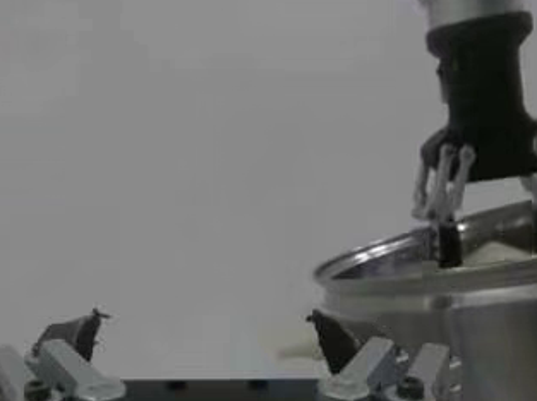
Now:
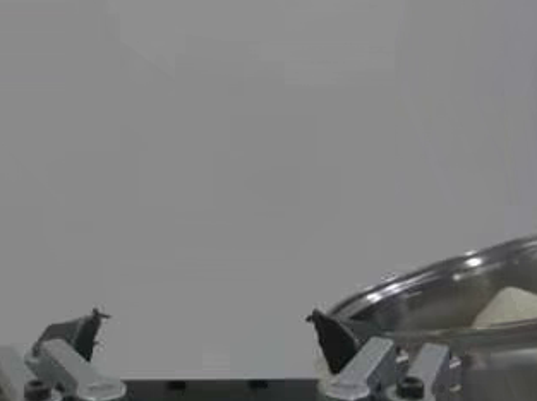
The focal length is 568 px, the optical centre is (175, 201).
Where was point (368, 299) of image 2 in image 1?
[355, 258]
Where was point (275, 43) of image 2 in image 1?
[272, 11]
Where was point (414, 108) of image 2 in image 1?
[407, 80]
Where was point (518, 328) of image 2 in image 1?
[492, 269]
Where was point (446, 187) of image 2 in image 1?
hidden
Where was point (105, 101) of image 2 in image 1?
[103, 65]
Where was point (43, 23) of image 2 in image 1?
out of view
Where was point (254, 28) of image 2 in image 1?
out of view
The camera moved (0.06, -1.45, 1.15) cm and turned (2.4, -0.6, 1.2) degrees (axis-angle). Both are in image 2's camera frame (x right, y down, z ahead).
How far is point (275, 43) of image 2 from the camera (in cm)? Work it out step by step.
Same point in image 1: (272, 11)
Lens distortion: small
Without the rotation = (272, 11) rotated by (-2.4, 0.6, -1.2) degrees = (273, 35)
Shift in y = 35 - 43 = -8 px, too small to triangulate
Depth by eye ≈ 66.9 cm
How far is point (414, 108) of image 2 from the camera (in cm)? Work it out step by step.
Same point in image 1: (407, 80)
Lens distortion: small
Without the rotation = (407, 80) rotated by (-2.4, 0.6, -1.2) degrees = (410, 99)
Shift in y = 99 - 108 = -9 px, too small to triangulate
Depth by eye ≈ 69.8 cm
